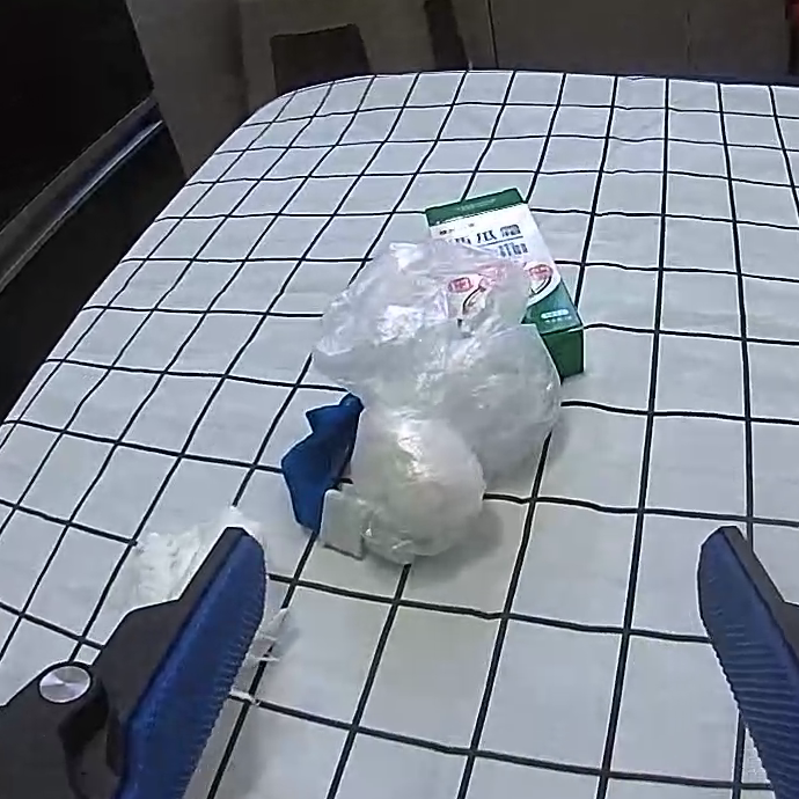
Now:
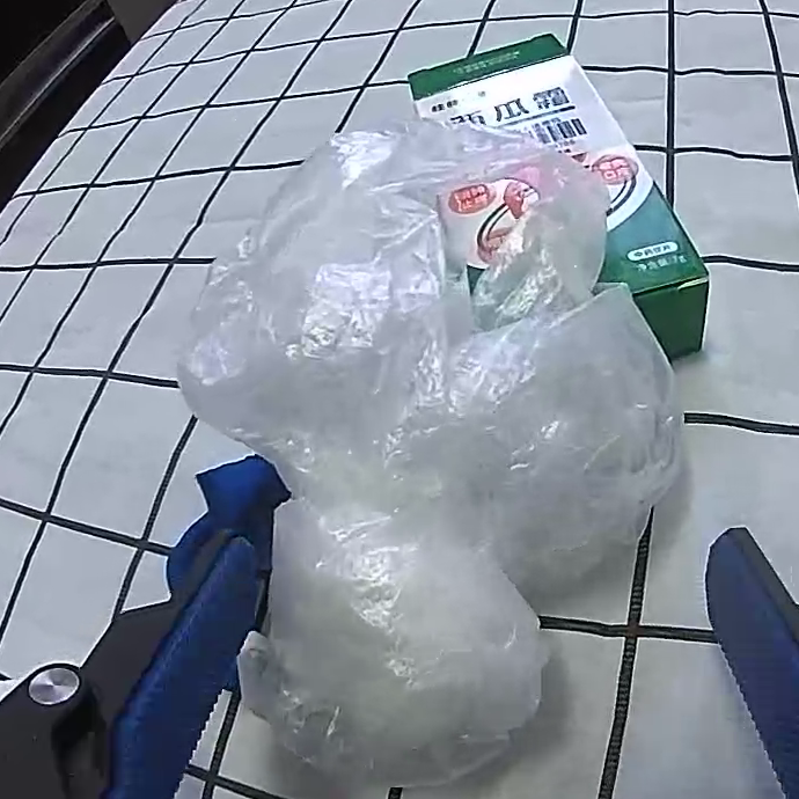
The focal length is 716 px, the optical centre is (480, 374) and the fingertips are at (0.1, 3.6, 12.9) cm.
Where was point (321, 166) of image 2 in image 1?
[383, 259]
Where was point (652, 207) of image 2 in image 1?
[558, 292]
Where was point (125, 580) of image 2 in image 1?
[239, 489]
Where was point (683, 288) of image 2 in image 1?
[569, 333]
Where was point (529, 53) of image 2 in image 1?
[501, 201]
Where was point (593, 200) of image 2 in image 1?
[524, 287]
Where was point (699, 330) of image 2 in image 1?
[581, 360]
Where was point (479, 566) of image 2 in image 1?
[457, 436]
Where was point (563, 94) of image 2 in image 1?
[517, 228]
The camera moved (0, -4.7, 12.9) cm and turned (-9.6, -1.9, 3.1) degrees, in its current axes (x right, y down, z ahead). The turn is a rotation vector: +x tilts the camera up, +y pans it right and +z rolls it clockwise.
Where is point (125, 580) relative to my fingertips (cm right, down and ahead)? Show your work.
In image 1: (239, 489)
Lens distortion: too large to triangulate
Estimated depth ≈ 15.2 cm
Right of the camera ≈ -8.5 cm
Down from the camera ≈ 5.0 cm
From the fingertips = (right, down, depth) - fingertips = (-8.5, 5.0, 15.2) - (0.1, 3.6, 12.9) = (-8.6, 1.4, 2.3) cm
Between the fingers? no
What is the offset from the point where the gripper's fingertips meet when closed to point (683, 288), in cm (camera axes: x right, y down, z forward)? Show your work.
In image 1: (569, 333)
Lens distortion: too large to triangulate
Estimated depth ≈ 14.1 cm
Right of the camera = (x - centre x) · depth / focal length = (683 - 480) · 14.1 / 716 = 4.0 cm
Down from the camera = (y - centre y) · depth / focal length = (288 - 374) · 14.1 / 716 = -1.7 cm
From the fingertips = (right, down, depth) - fingertips = (4.0, -1.7, 14.1) - (0.1, 3.6, 12.9) = (3.9, -5.3, 1.2) cm
Between the fingers? no
